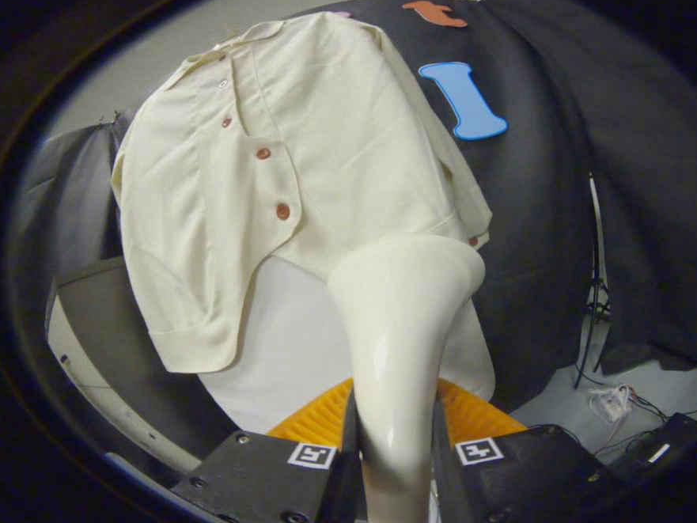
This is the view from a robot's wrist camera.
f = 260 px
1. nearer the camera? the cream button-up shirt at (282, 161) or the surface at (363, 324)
surface at (363, 324)
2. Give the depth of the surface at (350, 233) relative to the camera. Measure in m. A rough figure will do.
0.21
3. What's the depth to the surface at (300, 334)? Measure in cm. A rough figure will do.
23
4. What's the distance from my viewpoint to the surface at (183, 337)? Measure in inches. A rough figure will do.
9
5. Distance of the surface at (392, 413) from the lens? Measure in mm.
92
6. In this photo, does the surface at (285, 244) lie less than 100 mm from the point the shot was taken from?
No
